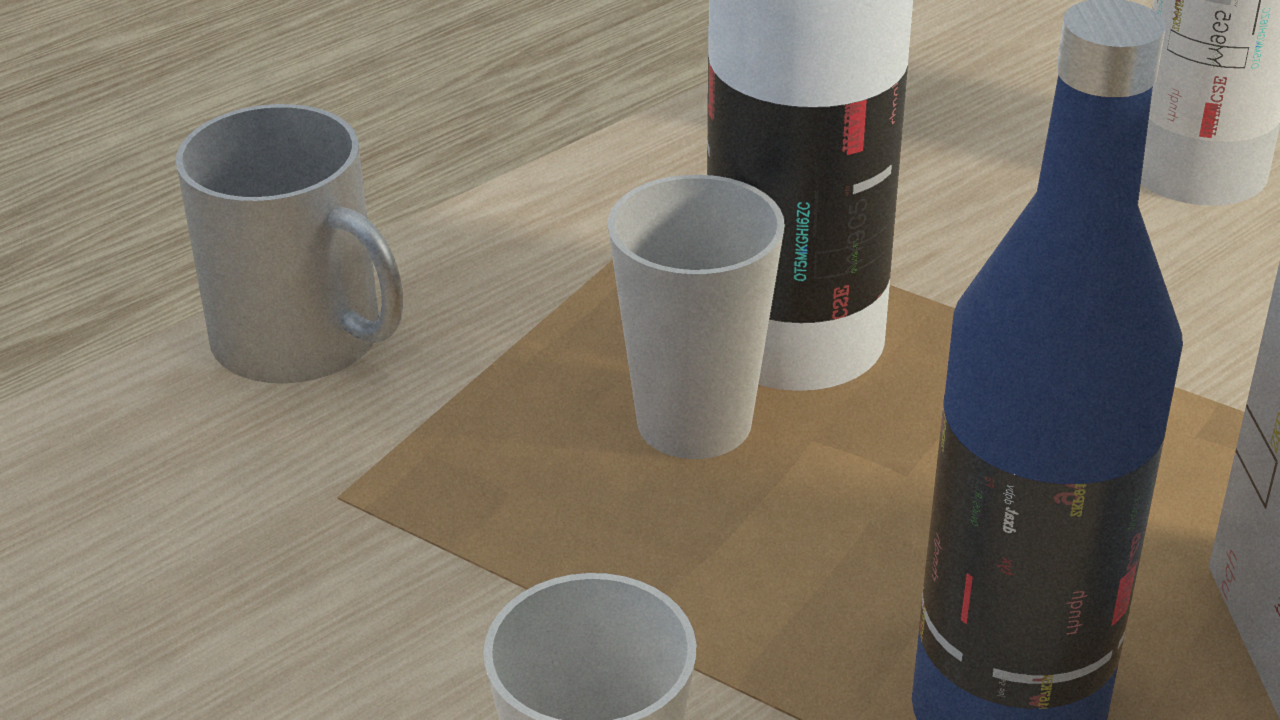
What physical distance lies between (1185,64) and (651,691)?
0.484 metres

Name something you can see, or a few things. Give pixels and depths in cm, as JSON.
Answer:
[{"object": "cup", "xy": [695, 312], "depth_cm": 82.7}]

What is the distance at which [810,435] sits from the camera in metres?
0.902

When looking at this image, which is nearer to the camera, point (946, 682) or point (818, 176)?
point (946, 682)

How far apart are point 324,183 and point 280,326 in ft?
0.251

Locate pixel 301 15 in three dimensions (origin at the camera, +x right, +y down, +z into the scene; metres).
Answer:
(-0.439, -0.447, 2.541)

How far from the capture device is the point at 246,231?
34.82 inches

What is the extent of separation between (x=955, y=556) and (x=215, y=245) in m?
0.386

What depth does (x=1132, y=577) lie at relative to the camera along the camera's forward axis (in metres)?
0.699

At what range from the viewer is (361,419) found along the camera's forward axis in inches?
36.09

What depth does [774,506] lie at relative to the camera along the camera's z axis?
0.864m

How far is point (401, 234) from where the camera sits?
3.400 ft

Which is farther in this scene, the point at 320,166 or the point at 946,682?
the point at 320,166

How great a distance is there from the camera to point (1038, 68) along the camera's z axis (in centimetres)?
116.6

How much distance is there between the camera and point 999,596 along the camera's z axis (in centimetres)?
68.8

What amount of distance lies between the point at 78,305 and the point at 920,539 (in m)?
1.401

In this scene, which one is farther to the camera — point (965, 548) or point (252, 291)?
point (252, 291)

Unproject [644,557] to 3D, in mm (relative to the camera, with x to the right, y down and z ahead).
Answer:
(2, 85, 840)
